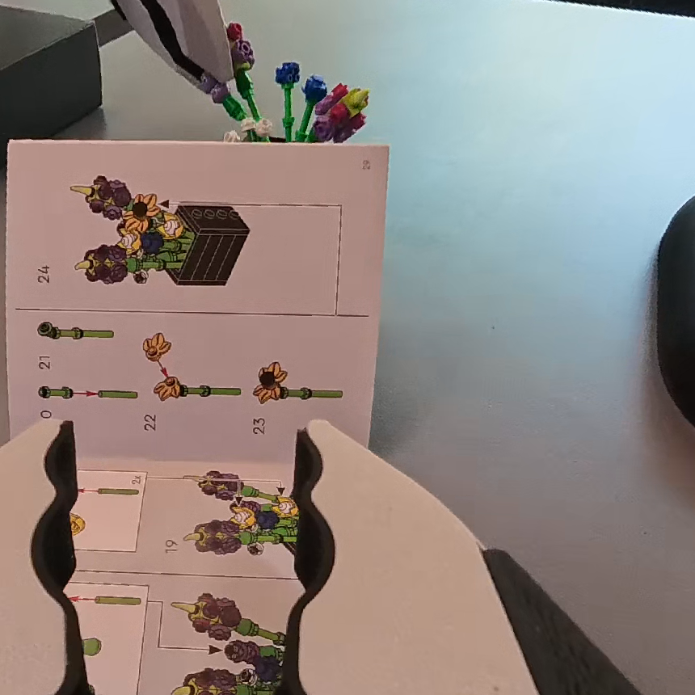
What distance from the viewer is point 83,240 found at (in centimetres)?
20.3

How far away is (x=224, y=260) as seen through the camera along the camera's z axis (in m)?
0.21

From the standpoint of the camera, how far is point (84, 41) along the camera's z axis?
400 mm

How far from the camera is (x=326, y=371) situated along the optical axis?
0.706ft

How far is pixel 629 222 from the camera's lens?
374 mm

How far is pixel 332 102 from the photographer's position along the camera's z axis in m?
0.28

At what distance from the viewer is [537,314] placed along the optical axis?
0.30 m

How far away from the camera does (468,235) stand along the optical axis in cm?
35.0
